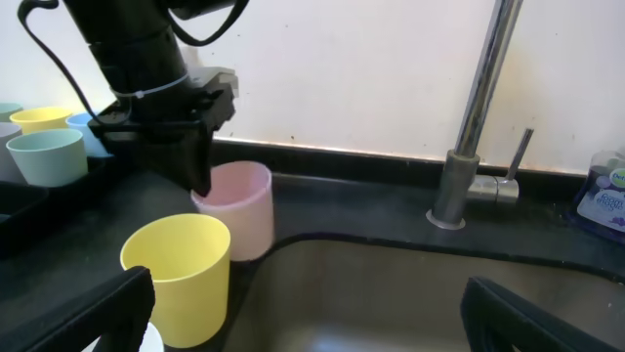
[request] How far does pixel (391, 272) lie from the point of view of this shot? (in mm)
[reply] 355 mm
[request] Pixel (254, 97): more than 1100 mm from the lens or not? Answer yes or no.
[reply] no
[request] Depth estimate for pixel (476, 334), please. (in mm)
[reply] 89 mm
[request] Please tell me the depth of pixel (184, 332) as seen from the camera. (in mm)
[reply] 228 mm
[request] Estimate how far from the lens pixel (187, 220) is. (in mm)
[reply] 262 mm
